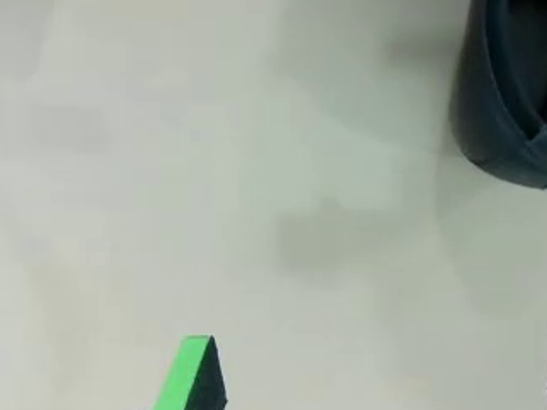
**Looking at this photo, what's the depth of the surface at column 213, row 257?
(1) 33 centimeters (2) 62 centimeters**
1

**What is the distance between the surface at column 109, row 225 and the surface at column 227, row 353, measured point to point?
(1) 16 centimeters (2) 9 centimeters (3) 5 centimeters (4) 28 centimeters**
2

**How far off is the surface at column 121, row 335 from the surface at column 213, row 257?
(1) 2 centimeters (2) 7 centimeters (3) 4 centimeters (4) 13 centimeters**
2

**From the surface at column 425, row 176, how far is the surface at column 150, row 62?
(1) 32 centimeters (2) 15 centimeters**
2

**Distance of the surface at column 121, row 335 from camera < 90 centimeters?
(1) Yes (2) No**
1

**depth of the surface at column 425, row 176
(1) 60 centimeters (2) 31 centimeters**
2

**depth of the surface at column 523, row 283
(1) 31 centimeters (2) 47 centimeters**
1

